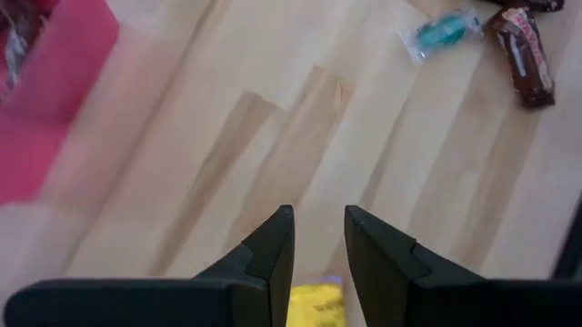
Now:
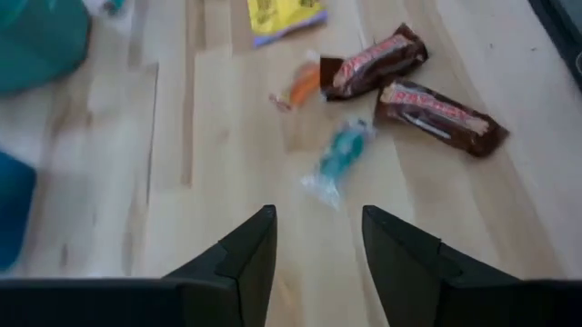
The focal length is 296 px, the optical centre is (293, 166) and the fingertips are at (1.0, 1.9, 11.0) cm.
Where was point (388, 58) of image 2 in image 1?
out of view
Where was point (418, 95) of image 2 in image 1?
[531, 31]
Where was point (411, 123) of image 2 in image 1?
[506, 49]
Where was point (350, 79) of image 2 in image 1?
out of view
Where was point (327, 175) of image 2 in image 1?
[421, 42]
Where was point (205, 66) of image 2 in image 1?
out of view
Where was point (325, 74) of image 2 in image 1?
out of view
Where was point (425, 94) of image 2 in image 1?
[535, 34]
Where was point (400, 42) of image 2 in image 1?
out of view
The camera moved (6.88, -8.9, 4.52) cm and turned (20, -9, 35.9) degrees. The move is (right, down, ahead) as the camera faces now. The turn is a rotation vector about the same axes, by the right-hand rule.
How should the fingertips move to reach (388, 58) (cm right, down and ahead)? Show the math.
Same point in image 1: out of view, so can't triangulate
Depth by eye ≈ 23.7 cm
Right of the camera = (x − centre x) × depth / focal length = (388 − 293) × 23.7 / 296 = 7.6 cm
Down from the camera = (y − centre y) × depth / focal length = (58 − 166) × 23.7 / 296 = -8.6 cm
Offset = (right, down, depth) − fingertips = (7.6, -8.6, 23.7) − (1.0, 1.9, 11.0) = (6.6, -10.5, 12.7) cm
Between the fingers? no
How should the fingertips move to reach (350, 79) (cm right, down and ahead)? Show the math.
Same point in image 1: out of view, so can't triangulate
Depth by eye ≈ 23.8 cm
Right of the camera = (x − centre x) × depth / focal length = (350 − 293) × 23.8 / 296 = 4.6 cm
Down from the camera = (y − centre y) × depth / focal length = (79 − 166) × 23.8 / 296 = -7.0 cm
Offset = (right, down, depth) − fingertips = (4.6, -7.0, 23.8) − (1.0, 1.9, 11.0) = (3.6, -8.9, 12.8) cm
Between the fingers? no
